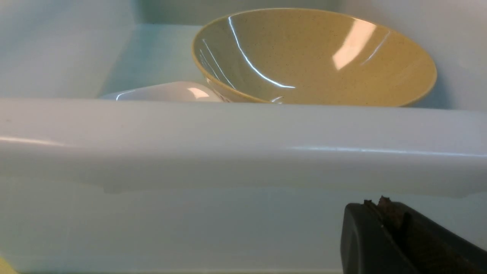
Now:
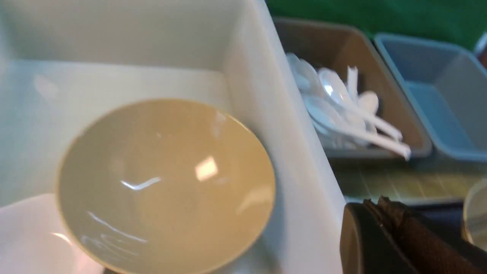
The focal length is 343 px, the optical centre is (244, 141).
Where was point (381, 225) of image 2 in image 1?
on the gripper
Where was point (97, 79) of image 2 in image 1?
hidden
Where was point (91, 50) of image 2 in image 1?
[209, 13]
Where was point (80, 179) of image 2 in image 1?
[206, 53]
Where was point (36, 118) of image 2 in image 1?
[160, 56]
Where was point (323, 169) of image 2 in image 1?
out of view
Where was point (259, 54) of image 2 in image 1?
out of view
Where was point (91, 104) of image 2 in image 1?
hidden
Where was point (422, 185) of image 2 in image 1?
out of view
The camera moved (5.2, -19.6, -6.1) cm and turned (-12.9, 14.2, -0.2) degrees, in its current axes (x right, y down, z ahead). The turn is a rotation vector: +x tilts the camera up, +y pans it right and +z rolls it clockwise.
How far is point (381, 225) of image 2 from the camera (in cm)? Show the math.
In image 1: it moves with the camera, so can't triangulate
Depth ≈ 9.8 cm
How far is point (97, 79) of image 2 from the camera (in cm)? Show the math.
In image 1: hidden, so can't triangulate
Depth ≈ 55.1 cm
